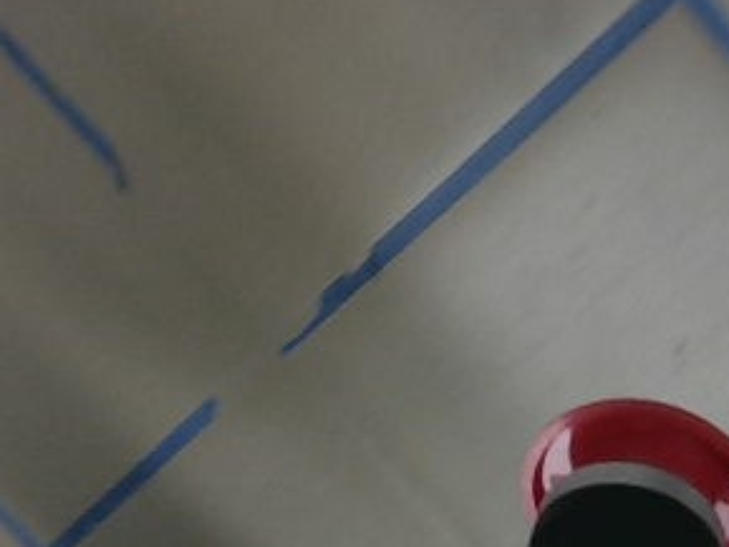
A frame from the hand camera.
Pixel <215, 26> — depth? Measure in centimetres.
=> 49.8 cm
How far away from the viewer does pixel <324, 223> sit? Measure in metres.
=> 0.516 m
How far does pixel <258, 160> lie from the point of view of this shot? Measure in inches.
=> 20.4 in
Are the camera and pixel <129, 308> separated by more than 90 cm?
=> No
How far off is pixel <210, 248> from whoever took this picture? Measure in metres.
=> 0.548 m
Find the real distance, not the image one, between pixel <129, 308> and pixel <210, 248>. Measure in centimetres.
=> 6.4 cm
